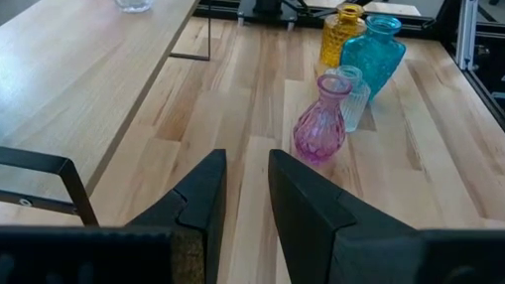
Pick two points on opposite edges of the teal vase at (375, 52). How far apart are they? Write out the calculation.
Physical span: about 6.9 cm
Endpoints: (358, 37), (395, 69)
Span in pixels = sqrt((395 - 358)^2 + (69 - 37)^2) = 49 px
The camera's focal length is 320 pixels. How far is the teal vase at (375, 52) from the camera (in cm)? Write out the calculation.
Distance from the camera = focal length * physical span / span in pixels = 320 * 6.9 / 49 = 45.1 cm
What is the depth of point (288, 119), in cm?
46.8
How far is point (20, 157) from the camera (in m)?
0.170
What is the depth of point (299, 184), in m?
0.078
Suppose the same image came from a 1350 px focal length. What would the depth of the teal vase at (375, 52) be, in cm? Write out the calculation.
Distance from the camera = focal length * physical span / span in pixels = 1350 * 6.9 / 49 = 190.1 cm
